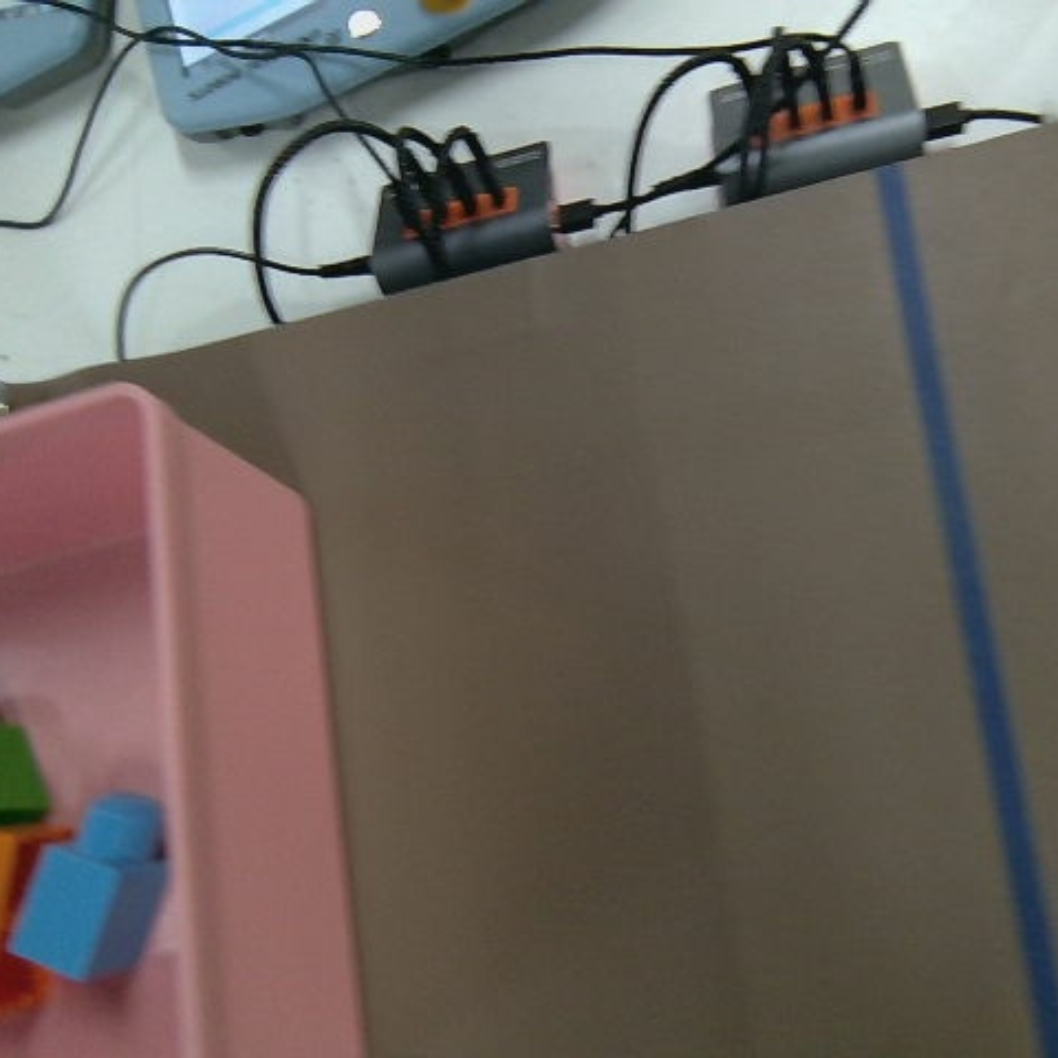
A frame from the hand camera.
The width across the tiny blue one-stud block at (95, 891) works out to 4.4 cm.
